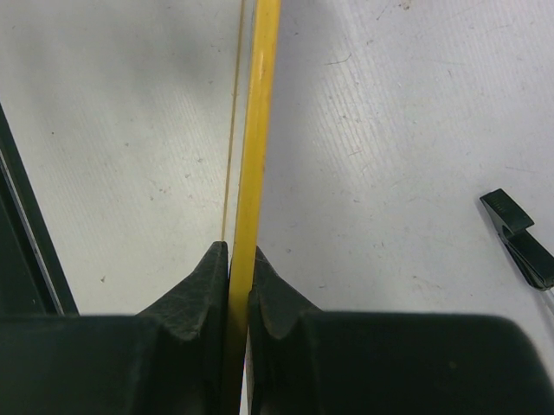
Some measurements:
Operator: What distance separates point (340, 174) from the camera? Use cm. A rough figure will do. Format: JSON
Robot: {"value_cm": 29}
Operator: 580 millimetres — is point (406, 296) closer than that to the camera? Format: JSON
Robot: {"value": true}
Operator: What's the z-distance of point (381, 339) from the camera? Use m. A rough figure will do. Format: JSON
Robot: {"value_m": 0.03}
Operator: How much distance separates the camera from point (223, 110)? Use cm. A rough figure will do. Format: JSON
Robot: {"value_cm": 29}
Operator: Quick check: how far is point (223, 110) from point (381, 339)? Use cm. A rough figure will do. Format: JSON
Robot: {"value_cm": 28}
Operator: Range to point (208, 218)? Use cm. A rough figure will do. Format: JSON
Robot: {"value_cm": 31}
